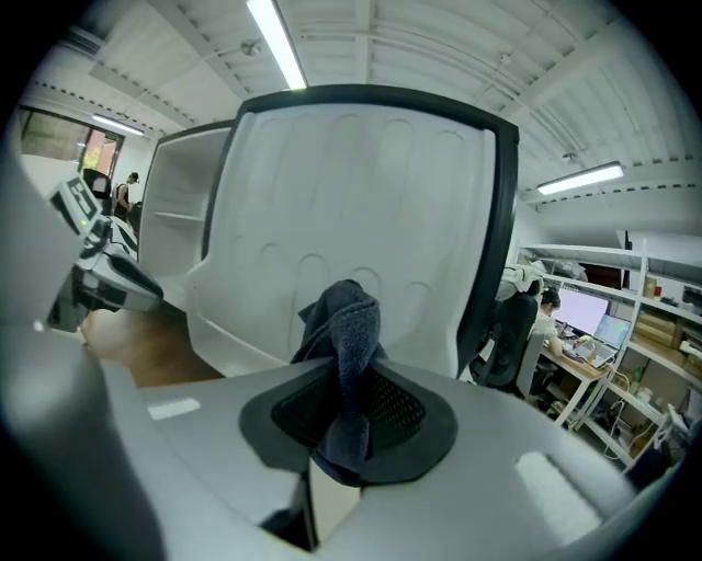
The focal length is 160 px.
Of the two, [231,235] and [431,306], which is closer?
[431,306]

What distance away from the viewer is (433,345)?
0.17m

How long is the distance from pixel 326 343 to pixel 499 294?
3.898 ft

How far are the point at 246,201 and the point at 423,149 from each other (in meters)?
0.23

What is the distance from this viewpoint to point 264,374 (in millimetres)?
67

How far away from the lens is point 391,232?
0.17m

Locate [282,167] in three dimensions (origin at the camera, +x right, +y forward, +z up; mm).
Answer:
(-91, 179, 142)

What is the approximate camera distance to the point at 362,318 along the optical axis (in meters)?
0.09

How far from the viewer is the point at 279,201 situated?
18.6 cm

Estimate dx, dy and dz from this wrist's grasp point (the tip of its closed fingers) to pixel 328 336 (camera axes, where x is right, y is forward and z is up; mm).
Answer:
(-9, -3, 15)

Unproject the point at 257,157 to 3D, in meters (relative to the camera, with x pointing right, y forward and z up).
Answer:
(-0.135, 0.182, 0.169)

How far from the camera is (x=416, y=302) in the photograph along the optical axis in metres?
0.17

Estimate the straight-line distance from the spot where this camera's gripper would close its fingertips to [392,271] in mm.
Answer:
102

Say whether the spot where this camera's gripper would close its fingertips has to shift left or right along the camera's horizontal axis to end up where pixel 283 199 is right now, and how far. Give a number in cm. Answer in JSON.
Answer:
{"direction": "left", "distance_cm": 7.9}

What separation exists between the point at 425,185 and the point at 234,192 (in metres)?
0.25

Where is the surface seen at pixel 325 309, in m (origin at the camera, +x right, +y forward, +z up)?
(-0.019, 0.112, -0.022)

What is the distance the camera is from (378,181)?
0.16 meters

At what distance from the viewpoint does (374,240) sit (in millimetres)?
172

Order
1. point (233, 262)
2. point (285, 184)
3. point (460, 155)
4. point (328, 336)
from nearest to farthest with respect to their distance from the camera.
point (328, 336)
point (460, 155)
point (285, 184)
point (233, 262)

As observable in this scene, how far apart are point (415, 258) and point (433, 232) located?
0.03 metres

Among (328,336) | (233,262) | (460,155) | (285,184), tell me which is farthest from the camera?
(233,262)

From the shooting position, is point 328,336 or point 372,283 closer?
point 328,336

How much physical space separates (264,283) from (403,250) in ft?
0.58

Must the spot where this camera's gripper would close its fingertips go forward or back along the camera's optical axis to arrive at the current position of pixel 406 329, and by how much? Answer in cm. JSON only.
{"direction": "forward", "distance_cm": 7.3}

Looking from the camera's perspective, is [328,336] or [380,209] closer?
[328,336]

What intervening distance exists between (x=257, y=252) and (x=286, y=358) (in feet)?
0.51

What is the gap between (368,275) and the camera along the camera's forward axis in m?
0.18
